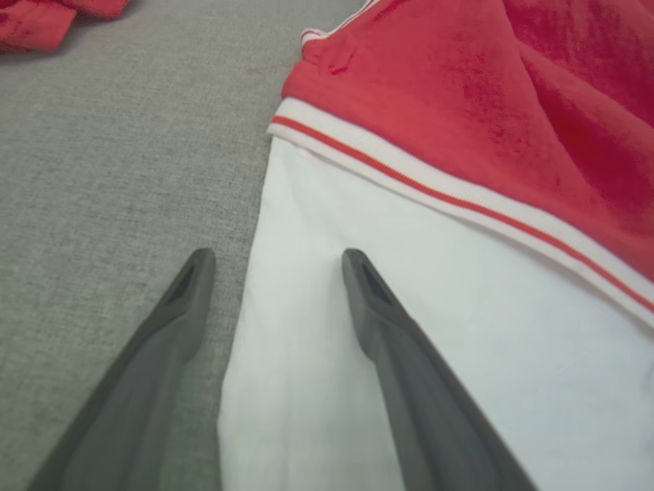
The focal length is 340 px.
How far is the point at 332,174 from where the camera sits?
0.424 ft

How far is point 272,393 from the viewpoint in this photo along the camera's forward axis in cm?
8.8

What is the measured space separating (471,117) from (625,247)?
73mm

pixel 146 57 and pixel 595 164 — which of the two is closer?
pixel 595 164

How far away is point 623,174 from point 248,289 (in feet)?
0.466

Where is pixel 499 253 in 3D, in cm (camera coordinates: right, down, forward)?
(5.9, 0.3, 12.2)

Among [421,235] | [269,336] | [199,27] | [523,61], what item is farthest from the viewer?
[199,27]

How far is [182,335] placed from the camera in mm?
73

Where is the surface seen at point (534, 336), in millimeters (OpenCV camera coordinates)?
(63, 28, 109)

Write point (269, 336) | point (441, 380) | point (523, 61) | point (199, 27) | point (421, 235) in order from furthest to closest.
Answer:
point (199, 27), point (523, 61), point (421, 235), point (269, 336), point (441, 380)

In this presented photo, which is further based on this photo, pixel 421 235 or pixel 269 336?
pixel 421 235

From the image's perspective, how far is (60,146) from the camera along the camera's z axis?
12.2 cm

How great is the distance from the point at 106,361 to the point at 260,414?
4.5cm

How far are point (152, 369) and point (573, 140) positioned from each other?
17.0 centimetres

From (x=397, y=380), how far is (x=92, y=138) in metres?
0.145

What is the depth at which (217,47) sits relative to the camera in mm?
180

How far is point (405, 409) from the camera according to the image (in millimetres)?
66

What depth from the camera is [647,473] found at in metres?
0.095

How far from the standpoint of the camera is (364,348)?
0.286 feet

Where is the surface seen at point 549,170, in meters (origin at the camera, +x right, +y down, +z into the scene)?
(0.084, -0.029, 0.134)

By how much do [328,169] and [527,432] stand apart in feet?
0.335

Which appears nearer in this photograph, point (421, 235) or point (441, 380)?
point (441, 380)

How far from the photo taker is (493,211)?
0.125m
